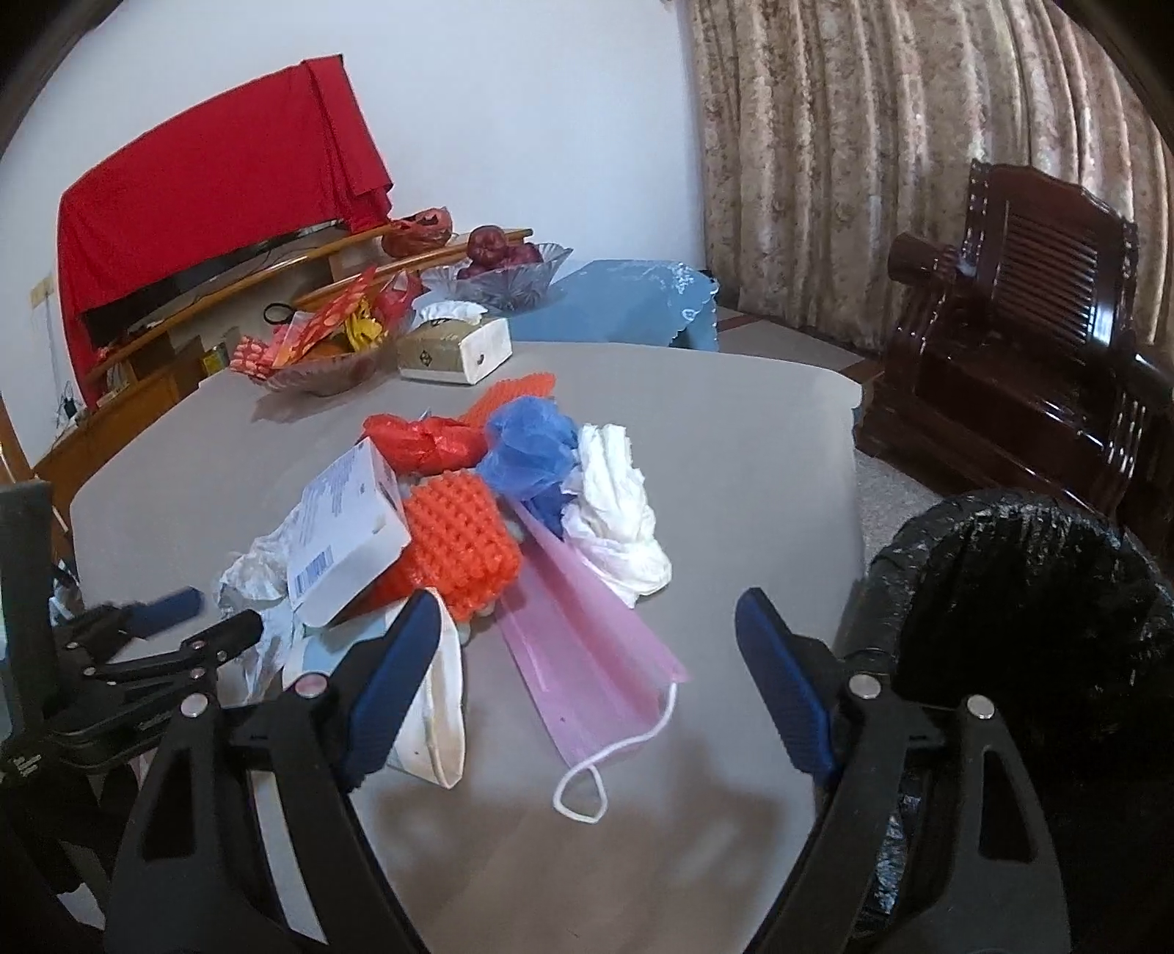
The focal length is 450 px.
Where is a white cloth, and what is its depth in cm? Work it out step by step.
Location: (609, 521)
Opposite edges: (579, 431), (634, 604)
Size in the image = √((634 - 579)² + (604 - 431)²) = 182 px
Real size ≈ 9.3 cm
Depth = focal length × real size / size in the image = 450 × 9.3 / 182 = 23.0 cm
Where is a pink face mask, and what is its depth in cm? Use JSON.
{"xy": [601, 677], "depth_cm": 19.4}
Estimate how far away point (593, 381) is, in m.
0.445
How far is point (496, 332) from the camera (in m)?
0.492
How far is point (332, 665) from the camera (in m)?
0.153
